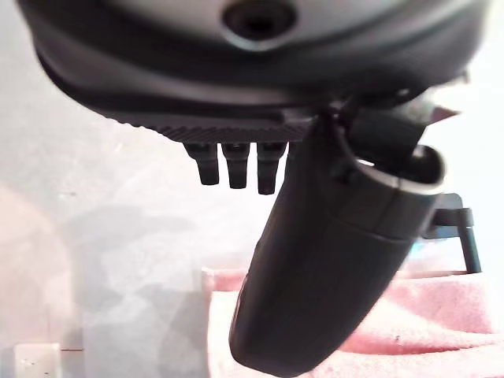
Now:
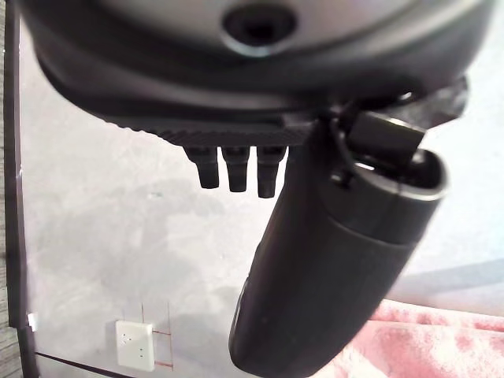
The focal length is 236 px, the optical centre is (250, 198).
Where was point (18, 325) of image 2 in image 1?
hidden
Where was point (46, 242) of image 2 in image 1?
hidden
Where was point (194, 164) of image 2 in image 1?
on the gripper
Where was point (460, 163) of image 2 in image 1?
out of view
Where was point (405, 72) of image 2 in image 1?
on the gripper
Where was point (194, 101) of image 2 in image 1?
on the gripper
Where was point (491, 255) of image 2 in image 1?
out of view
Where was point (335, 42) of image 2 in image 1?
on the gripper
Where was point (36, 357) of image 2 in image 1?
hidden
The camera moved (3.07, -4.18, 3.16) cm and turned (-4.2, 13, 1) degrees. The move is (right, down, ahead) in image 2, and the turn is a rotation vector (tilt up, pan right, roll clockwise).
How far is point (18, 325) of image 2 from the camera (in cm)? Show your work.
In image 1: hidden, so can't triangulate
Depth by eye ≈ 23.7 cm
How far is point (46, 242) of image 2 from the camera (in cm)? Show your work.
In image 1: hidden, so can't triangulate
Depth by eye ≈ 27.9 cm
